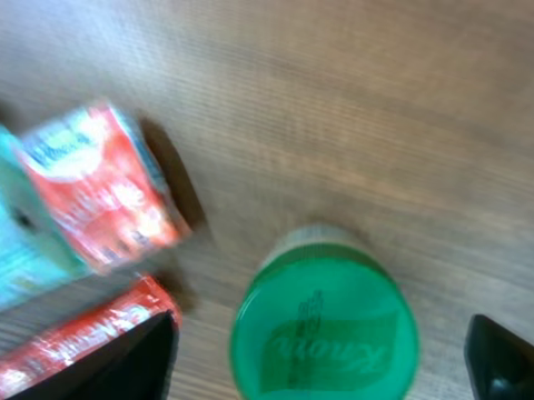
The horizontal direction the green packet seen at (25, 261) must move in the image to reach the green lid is right.
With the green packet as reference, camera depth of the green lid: closer.
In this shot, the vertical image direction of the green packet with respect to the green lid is up.
